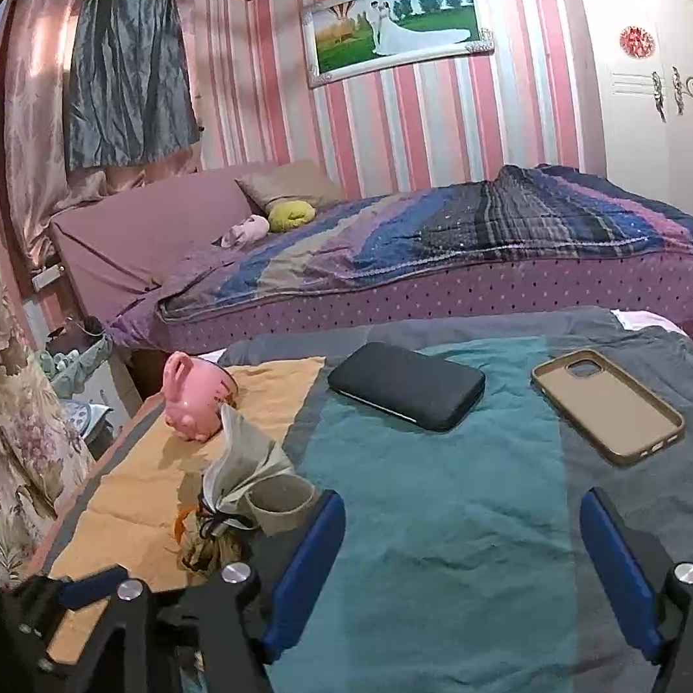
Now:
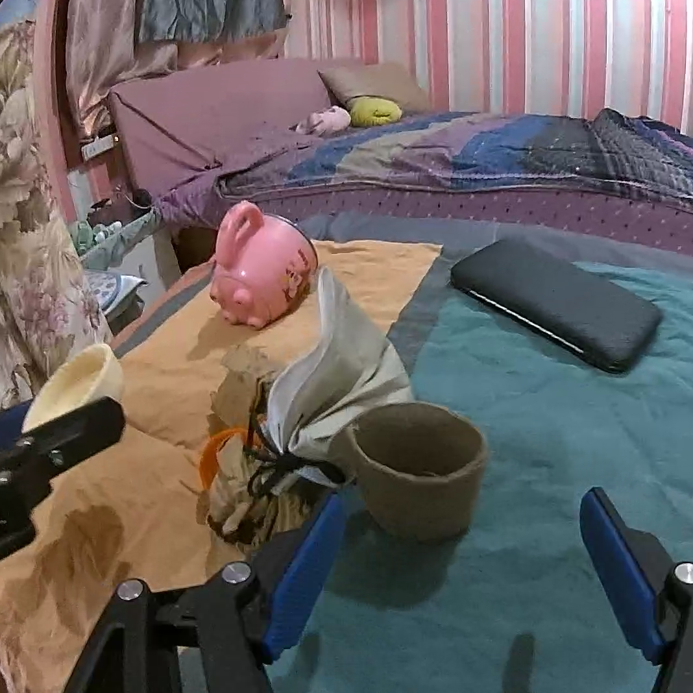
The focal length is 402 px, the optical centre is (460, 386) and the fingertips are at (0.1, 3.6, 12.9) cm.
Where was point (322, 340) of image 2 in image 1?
[226, 449]
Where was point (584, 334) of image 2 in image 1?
[419, 407]
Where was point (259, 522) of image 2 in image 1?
[210, 557]
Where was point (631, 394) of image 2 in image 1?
[451, 444]
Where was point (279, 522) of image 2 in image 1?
[221, 555]
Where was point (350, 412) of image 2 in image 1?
[249, 485]
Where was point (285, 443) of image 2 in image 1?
[215, 506]
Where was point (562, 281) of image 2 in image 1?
[406, 370]
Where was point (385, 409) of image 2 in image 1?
[264, 481]
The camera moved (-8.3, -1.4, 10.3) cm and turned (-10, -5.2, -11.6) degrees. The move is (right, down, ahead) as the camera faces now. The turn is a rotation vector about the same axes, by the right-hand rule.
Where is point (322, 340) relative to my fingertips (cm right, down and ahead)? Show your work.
In image 1: (226, 449)
Lens distortion: too large to triangulate
Depth: about 14.4 cm
Right of the camera: about -5.2 cm
Down from the camera: about -1.7 cm
From the fingertips = (right, down, depth) - fingertips = (-5.2, -1.7, 14.4) - (0.1, 3.6, 12.9) = (-5.3, -5.3, 1.5) cm
Between the fingers? no
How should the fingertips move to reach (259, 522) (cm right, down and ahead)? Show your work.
In image 1: (210, 557)
Lens distortion: too large to triangulate
Depth: about 13.8 cm
Right of the camera: about -8.0 cm
Down from the camera: about 5.4 cm
From the fingertips = (right, down, depth) - fingertips = (-8.0, 5.4, 13.8) - (0.1, 3.6, 12.9) = (-8.1, 1.8, 0.9) cm
Between the fingers? no
